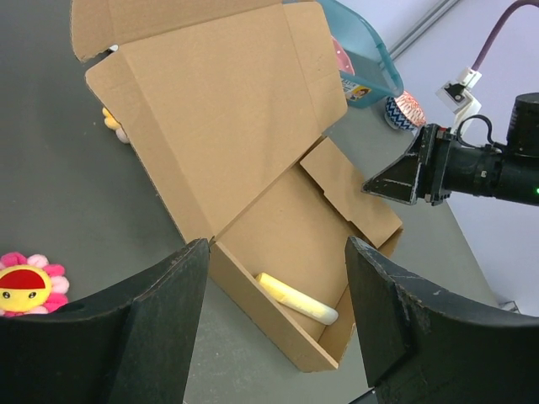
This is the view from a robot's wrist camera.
Query: Which side would I find the paper box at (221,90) on relative to my fingers, left or right?
Result: left
Query: How far does the arm still need to advance before the fingertips are even with the paper box? Give it in cm. Just the number.
Result: 21.9
